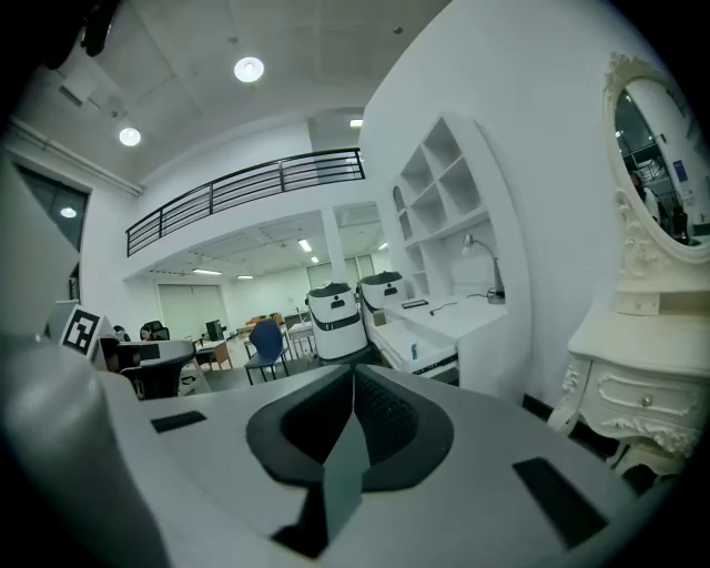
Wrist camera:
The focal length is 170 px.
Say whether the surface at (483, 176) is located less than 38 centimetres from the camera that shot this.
No
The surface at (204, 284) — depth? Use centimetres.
541.4 centimetres
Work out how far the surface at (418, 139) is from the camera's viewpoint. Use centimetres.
118.8 centimetres
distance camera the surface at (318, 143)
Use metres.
3.415 metres
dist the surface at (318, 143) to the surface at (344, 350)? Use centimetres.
460.5 centimetres
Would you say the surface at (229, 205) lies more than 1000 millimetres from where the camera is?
Yes
